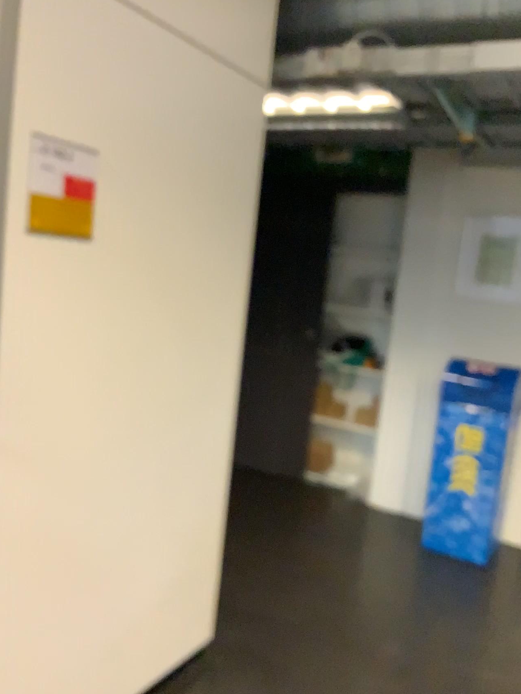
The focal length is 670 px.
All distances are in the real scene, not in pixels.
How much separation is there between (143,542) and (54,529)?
428 mm

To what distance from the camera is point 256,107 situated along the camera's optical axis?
230 centimetres

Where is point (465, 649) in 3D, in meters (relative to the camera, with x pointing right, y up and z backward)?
(0.84, -1.25, -2.79)

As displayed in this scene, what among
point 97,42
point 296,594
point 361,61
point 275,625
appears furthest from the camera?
point 296,594

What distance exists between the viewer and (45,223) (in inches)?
60.7

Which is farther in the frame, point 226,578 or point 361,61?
point 226,578

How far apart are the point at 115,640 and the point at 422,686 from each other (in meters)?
1.20

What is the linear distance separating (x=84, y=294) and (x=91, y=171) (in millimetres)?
303

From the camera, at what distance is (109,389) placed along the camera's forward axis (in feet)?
6.04

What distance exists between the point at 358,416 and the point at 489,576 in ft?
5.04

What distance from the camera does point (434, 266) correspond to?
4.18 metres

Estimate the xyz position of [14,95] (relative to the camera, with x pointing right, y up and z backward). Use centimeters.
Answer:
(-52, 54, -142)

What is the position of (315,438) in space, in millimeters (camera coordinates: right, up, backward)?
(391, -654, -4836)

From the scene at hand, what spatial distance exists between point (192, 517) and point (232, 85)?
56.9 inches

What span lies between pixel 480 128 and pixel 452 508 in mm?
2018

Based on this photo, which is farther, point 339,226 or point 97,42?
point 339,226

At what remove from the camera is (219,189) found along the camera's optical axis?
217 centimetres

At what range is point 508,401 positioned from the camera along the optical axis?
359 cm

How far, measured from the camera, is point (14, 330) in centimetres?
151

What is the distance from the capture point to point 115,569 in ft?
6.50

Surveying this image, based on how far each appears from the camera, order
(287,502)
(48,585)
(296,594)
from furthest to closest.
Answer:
(287,502), (296,594), (48,585)

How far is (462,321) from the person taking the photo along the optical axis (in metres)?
4.11

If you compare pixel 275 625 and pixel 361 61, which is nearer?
pixel 361 61
